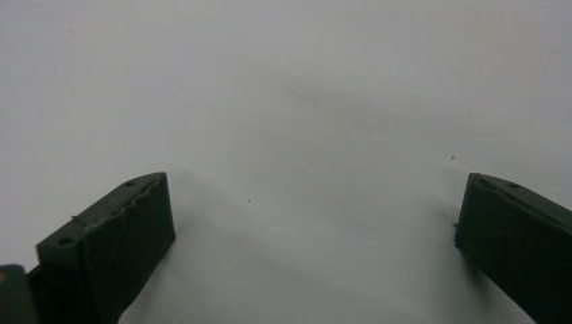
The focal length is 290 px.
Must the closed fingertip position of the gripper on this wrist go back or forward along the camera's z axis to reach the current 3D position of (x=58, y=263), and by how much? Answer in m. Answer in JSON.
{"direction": "back", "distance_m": 0.058}

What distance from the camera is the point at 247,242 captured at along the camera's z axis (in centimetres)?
11.1

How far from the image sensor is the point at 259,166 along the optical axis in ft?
0.389

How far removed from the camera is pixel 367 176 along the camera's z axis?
0.118 m

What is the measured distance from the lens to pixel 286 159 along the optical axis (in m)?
0.120

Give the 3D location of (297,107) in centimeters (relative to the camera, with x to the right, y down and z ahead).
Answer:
(0.5, -2.3, 12.7)

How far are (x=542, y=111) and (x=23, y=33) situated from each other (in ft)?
0.807

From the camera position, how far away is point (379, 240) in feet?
0.363

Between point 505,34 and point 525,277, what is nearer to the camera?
point 525,277

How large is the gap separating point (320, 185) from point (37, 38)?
156mm

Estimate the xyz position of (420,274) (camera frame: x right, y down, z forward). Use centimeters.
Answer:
(4.9, 4.1, 10.7)

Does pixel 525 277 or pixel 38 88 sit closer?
pixel 525 277

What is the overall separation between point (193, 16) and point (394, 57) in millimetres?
98

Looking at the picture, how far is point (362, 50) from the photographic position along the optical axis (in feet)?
0.440

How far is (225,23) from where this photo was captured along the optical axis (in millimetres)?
141

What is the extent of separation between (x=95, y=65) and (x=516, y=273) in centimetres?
17.0

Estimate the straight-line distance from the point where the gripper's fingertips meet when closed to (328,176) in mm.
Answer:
10

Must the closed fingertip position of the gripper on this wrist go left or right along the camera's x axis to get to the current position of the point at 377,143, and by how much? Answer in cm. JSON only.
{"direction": "right", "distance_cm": 2.9}

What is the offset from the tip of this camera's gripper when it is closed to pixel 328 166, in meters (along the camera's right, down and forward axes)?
(0.008, -0.005, 0.006)

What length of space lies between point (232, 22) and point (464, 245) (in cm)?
13.5

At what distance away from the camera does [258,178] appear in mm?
117

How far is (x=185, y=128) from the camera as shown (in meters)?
0.125

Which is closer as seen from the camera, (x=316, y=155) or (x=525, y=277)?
(x=525, y=277)

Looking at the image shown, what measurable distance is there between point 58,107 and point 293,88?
0.103 m

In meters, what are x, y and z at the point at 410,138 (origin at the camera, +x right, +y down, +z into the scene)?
(0.052, -0.010, 0.122)
